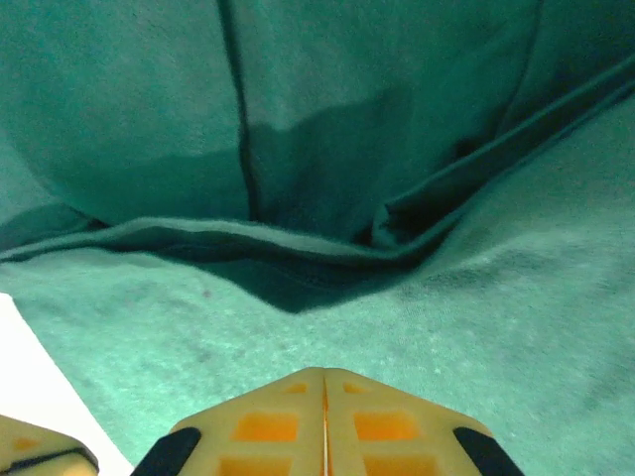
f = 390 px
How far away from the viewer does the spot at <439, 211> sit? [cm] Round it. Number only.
11

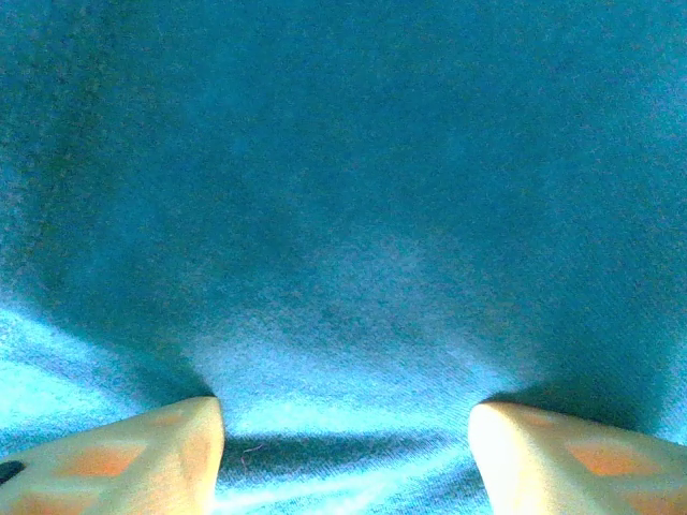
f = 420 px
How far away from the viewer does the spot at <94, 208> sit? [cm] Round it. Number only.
8

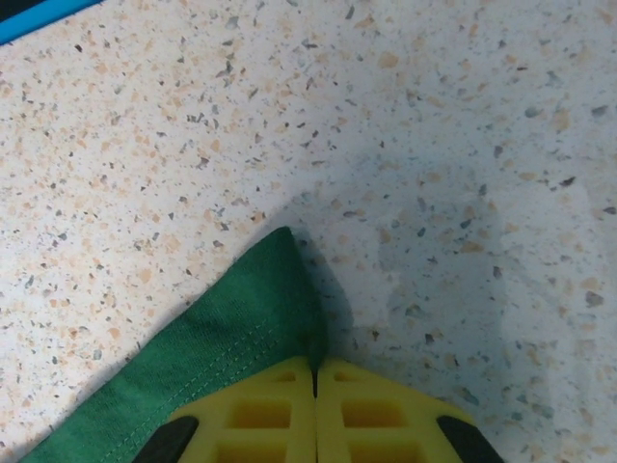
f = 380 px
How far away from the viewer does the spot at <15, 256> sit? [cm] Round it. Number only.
13

